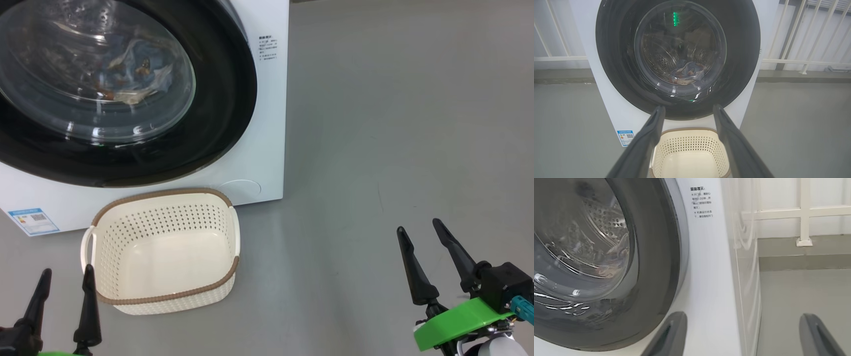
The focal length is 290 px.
<question>How far does the washing machine at pixel column 723, row 257 sit from the surface at column 571, row 264? Measure in cm. Just the number.</question>
<answer>34.1</answer>
<question>In this picture, how far from the camera is the washing machine at pixel column 723, row 257? Measure in cm. Just the number.</question>
<answer>45.5</answer>
<question>What depth does the camera see the surface at column 571, row 264 at? Measure in cm. Just the number.</question>
<answer>62.9</answer>
<question>Which would the camera see as farther away: the surface at column 765, row 288 or the surface at column 638, row 269?</question>
<answer>surface at column 765, row 288</answer>
<question>I want to know how far the surface at column 849, row 293 is from the camera. Measure in cm. Just the number.</question>
<answer>96.3</answer>
<question>Depth of the surface at column 792, row 339 minus depth of the surface at column 727, row 240? Measure in cm. Just the number.</question>
<answer>34.1</answer>
